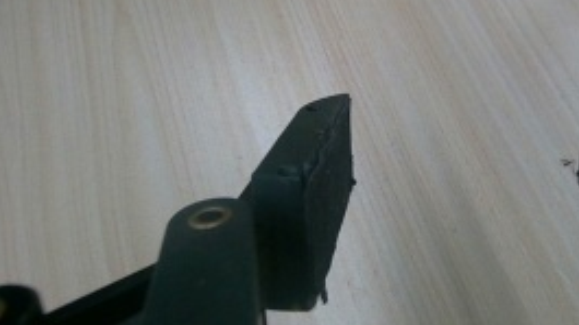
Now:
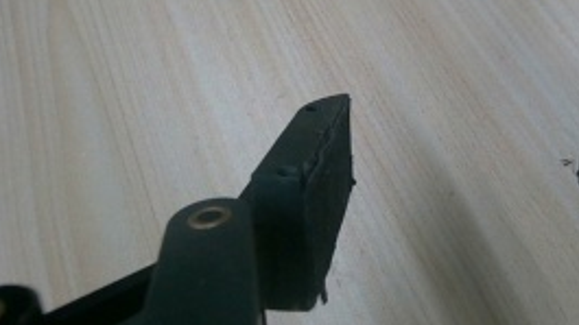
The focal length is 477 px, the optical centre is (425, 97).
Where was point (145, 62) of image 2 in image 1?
[198, 83]
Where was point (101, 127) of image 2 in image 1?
[157, 138]
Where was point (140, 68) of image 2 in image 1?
[194, 89]
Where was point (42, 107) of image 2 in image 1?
[106, 115]
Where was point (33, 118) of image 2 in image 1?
[98, 124]
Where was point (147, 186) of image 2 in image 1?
[195, 195]
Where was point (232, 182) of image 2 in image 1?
hidden
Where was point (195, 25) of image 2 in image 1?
[244, 54]
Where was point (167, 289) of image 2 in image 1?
on the gripper
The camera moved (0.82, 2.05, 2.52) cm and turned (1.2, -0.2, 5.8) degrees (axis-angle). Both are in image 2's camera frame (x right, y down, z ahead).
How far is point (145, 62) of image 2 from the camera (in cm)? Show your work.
Same point in image 1: (198, 83)
Lens distortion: small
Without the rotation = (198, 83) rotated by (-1.2, 0.2, -5.8) degrees = (200, 116)
Shift in x = 200 - 145 = 55 px
Pixels from centre = 200 - 425 = -225 px
Depth = (focal length · move right - pixels from centre · move ahead) / shift = (477 · 0.82 - (-225) · 2.52) / 55 = (391.14 - (-567)) / 55 = 958.14 / 55 = 17.4 cm
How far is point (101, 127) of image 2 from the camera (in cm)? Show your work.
Same point in image 1: (157, 138)
Lens distortion: small
Without the rotation = (157, 138) rotated by (-1.2, 0.2, -5.8) degrees = (165, 175)
Shift in x = 165 - 101 = 64 px
Pixels from centre = 165 - 425 = -260 px
Depth = (focal length · move right - pixels from centre · move ahead) / shift = (477 · 0.82 - (-260) · 2.52) / 64 = (391.14 - (-655.2)) / 64 = 1046.34 / 64 = 16.3 cm
